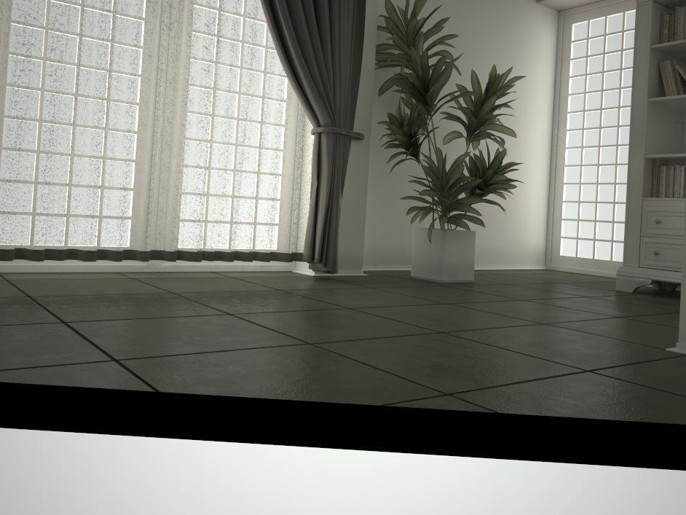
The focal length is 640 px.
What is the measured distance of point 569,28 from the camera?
19.5ft

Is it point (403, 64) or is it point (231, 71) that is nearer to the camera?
point (231, 71)

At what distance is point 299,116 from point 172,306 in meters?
1.76

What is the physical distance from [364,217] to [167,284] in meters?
1.60

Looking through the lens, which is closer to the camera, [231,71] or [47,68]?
[47,68]

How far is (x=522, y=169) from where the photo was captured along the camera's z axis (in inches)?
232

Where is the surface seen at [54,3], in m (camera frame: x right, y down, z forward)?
(-1.44, -1.27, 3.12)

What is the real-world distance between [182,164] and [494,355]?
2.19 meters

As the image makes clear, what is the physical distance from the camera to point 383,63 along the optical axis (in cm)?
475

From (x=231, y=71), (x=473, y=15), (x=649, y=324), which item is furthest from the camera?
(x=473, y=15)

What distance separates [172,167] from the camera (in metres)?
3.61

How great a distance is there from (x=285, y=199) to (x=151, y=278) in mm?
953

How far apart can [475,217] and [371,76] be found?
122cm

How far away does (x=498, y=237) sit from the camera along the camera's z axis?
578 centimetres

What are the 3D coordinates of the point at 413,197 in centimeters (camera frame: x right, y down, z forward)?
(48, -40, 433)

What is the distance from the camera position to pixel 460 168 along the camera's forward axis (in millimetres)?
4358

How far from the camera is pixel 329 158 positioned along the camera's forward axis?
3.88m

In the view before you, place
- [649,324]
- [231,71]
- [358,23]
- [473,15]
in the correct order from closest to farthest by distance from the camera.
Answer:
1. [649,324]
2. [231,71]
3. [358,23]
4. [473,15]

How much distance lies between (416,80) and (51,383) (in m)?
3.16

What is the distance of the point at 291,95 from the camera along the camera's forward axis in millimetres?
4030

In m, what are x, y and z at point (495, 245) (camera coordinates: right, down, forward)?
(1.37, -0.10, 5.76)

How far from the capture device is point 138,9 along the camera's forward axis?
3.35 meters

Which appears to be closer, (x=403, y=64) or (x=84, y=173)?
(x=84, y=173)
